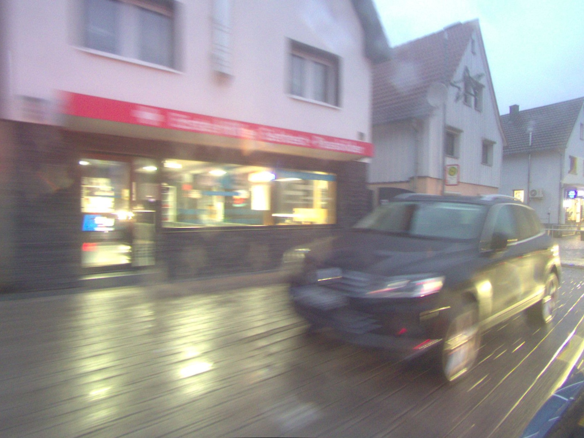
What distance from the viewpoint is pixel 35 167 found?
5.54 meters

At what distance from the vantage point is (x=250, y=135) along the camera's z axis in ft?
22.3

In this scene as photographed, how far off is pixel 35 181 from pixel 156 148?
2031 millimetres

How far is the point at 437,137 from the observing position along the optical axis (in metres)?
14.7

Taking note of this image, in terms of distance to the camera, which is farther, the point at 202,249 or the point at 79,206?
the point at 202,249

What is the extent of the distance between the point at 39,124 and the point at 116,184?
157cm

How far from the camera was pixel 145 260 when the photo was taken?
705 cm

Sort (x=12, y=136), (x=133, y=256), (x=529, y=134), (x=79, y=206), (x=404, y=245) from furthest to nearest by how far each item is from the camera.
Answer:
(x=529, y=134) → (x=133, y=256) → (x=79, y=206) → (x=12, y=136) → (x=404, y=245)

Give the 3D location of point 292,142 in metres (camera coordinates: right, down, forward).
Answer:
(0.00, -1.50, 7.41)

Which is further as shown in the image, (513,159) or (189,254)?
(513,159)

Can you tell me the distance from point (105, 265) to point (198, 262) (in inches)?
66.6

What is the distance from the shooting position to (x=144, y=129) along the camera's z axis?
6097 millimetres

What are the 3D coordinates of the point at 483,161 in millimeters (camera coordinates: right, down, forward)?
(8995, -2599, 17598)

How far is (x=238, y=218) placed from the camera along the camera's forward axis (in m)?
7.82

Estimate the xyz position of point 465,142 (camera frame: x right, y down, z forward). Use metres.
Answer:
(7.58, -3.24, 16.25)

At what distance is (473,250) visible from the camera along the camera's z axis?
366 centimetres

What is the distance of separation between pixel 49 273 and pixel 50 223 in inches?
31.4

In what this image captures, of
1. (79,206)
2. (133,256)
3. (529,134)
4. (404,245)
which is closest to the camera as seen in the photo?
(404,245)

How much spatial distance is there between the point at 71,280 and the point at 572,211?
33.7m

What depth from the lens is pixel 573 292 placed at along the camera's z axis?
7327 mm

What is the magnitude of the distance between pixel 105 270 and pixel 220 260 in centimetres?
217

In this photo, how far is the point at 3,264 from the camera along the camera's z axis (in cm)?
536

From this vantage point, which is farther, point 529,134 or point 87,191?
point 529,134
